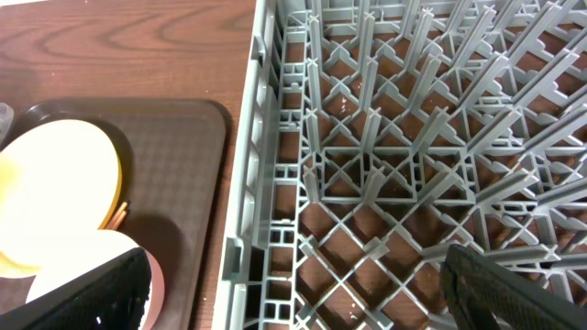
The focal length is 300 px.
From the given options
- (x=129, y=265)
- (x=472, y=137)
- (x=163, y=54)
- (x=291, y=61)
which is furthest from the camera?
(x=163, y=54)

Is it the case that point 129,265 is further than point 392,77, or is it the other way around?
point 392,77

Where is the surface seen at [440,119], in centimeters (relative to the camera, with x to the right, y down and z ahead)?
(12.2, -3.6, 24.0)

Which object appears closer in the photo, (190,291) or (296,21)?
(190,291)

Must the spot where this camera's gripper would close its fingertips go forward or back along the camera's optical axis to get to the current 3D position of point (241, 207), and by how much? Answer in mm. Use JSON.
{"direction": "forward", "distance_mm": 134}

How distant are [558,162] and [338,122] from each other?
210mm

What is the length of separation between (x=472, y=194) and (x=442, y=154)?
48 mm

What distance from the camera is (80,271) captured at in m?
0.277

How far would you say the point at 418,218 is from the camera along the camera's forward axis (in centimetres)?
28.8

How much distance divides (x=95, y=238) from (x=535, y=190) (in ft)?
1.372

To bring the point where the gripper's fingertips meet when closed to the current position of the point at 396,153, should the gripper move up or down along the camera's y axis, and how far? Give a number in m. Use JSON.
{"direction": "up", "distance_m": 0.045}

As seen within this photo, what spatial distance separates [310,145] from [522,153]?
0.685ft

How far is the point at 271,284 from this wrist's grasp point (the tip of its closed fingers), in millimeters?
204

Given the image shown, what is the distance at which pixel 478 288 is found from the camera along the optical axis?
0.078m

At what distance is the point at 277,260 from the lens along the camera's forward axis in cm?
29.1

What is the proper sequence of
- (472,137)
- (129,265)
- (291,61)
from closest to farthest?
(129,265)
(472,137)
(291,61)

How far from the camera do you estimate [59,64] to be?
44.3 cm

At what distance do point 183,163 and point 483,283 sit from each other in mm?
329

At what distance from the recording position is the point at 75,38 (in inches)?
18.07

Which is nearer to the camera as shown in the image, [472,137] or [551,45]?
[472,137]

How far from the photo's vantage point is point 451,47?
1.120 feet

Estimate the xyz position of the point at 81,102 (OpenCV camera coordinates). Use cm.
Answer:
(-28.3, -8.3, 39.9)

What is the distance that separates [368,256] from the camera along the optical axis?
27.3cm

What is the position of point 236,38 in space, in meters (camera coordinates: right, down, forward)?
(-0.076, -0.175, 0.414)

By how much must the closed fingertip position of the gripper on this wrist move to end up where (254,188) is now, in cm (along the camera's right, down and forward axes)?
(-3.1, -1.3, 16.6)

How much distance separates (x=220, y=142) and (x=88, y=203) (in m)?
0.169

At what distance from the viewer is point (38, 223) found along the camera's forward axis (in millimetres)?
345
